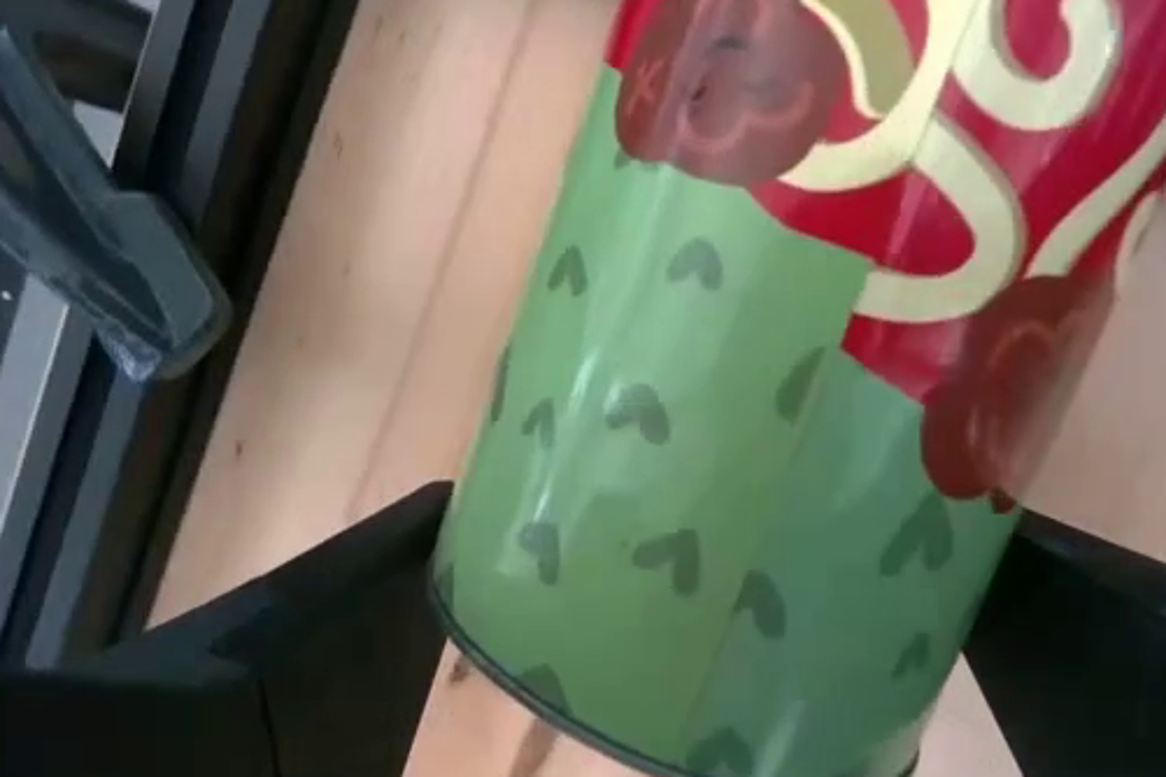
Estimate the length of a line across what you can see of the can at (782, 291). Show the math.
True size ≈ 5.4 cm
Edge pixels: (561, 194), (1059, 414)
Apparent size = √((1059 − 561)² + (414 − 194)²) = 544 px
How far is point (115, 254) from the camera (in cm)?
12.3
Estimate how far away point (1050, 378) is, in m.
0.071
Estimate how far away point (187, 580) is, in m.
0.160
